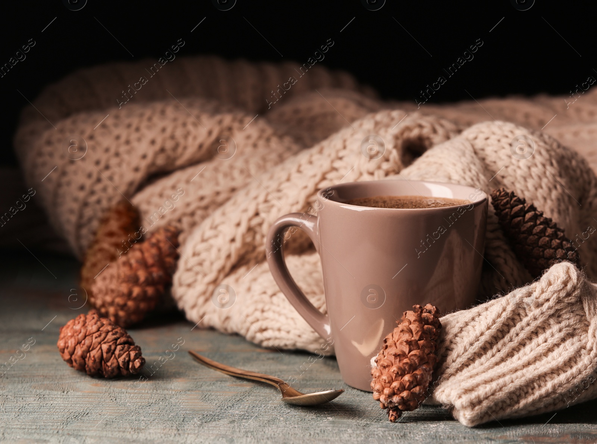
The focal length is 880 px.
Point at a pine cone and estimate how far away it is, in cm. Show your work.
Position in the image: (407, 362)
Endpoints: (388, 417), (427, 303)
Apparent size = √((427 - 388)² + (417 - 303)²) = 120 px
Actual size ≈ 5.6 cm
Distance = focal length · actual size / apparent size = 880 · 5.6 / 120 = 41.1 cm
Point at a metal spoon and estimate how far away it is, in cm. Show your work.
Position in the image: (273, 381)
Endpoints: (188, 351), (335, 398)
Apparent size = √((335 - 188)² + (398 - 351)²) = 154 px
Actual size ≈ 7.8 cm
Distance = focal length · actual size / apparent size = 880 · 7.8 / 154 = 44.6 cm
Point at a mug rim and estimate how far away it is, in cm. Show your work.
Position in the image: (367, 183)
Endpoints: (317, 194), (488, 196)
Apparent size = √((488 - 317)² + (196 - 194)²) = 171 px
Actual size ≈ 8.6 cm
Distance = focal length · actual size / apparent size = 880 · 8.6 / 171 = 44.3 cm
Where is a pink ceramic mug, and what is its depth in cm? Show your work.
Position in the image: (384, 262)
Endpoints: (296, 309), (486, 207)
Apparent size = √((486 - 296)² + (309 - 207)²) = 216 px
Actual size ≈ 10.7 cm
Distance = focal length · actual size / apparent size = 880 · 10.7 / 216 = 43.6 cm
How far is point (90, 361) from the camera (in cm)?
46.9
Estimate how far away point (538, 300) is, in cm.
42.4
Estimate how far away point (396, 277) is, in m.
0.431
